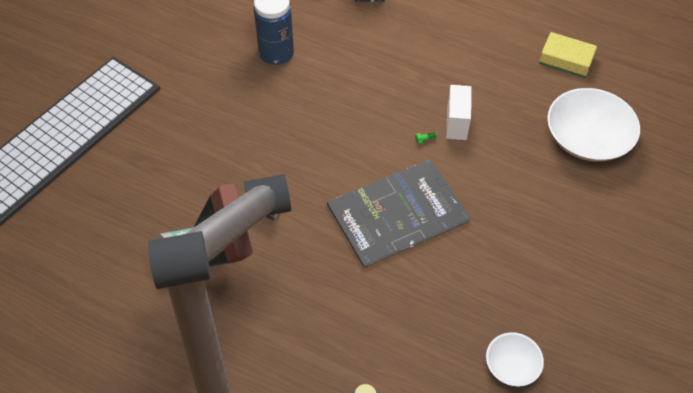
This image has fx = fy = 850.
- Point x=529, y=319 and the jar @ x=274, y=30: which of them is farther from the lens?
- The jar @ x=274, y=30.
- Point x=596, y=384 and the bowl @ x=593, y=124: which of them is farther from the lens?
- The bowl @ x=593, y=124.
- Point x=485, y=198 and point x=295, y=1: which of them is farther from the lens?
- Point x=295, y=1.
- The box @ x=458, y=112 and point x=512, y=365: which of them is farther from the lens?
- The box @ x=458, y=112.
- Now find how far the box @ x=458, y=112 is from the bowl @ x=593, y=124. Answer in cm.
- About 27 centimetres.
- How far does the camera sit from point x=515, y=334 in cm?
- About 136 centimetres.
